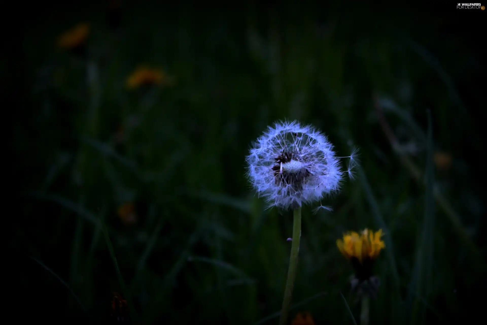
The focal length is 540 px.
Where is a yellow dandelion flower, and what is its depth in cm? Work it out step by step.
Location: (362, 250)
Opposite edges: (361, 231), (362, 280)
Span in the image = sqrt((362 - 361)**2 + (280 - 231)**2) = 49 px
Actual span ~ 2.1 cm
Depth = focal length * actual span / span in the image = 540 * 2.1 / 49 = 23.1 cm
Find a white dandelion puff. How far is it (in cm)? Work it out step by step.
Location: (293, 165)
Opposite edges: (246, 159), (350, 169)
Span in the image = sqrt((350 - 246)**2 + (169 - 159)**2) = 104 px
Actual span ~ 4.4 cm
Depth = focal length * actual span / span in the image = 540 * 4.4 / 104 = 22.8 cm
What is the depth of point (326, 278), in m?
0.329
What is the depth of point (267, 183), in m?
0.227
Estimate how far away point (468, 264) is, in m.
0.326
